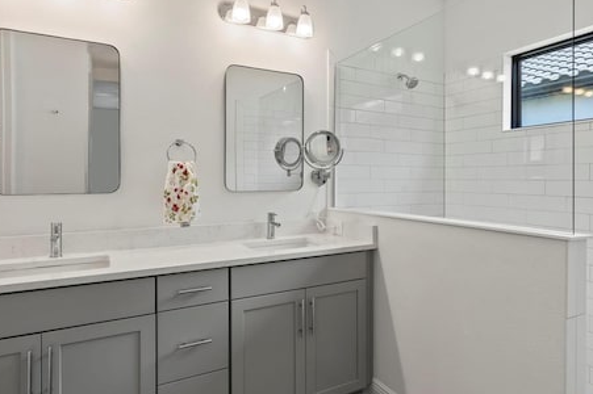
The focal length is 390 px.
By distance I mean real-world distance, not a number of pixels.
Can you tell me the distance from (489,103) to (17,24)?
2.28m

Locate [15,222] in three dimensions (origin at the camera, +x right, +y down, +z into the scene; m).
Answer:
(-1.25, 0.11, 1.92)

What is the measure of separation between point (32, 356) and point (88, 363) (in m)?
0.18

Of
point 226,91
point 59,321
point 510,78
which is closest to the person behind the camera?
point 59,321

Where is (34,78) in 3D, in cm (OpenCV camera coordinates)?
(-118, -55, 190)

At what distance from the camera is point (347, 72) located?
2575 mm

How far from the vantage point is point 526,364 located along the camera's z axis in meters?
1.34

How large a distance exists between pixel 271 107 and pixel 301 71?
0.33 metres

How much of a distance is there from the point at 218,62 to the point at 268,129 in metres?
0.47

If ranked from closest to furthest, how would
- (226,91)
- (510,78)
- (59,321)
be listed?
(59,321) → (510,78) → (226,91)

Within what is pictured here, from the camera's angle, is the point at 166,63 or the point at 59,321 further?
the point at 166,63

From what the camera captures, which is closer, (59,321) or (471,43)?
(59,321)

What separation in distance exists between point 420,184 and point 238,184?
3.71 ft

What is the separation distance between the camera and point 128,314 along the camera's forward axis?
162cm

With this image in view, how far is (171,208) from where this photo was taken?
2066mm

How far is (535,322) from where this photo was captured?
1300mm

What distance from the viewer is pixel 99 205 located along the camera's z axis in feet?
6.70

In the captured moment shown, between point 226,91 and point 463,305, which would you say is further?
point 226,91

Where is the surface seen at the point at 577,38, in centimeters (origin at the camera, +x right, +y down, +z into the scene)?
(147, -83, 187)

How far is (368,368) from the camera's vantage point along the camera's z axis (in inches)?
84.8

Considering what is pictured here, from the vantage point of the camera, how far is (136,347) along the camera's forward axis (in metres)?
1.64

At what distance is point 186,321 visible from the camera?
171cm

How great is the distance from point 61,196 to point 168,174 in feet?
1.57
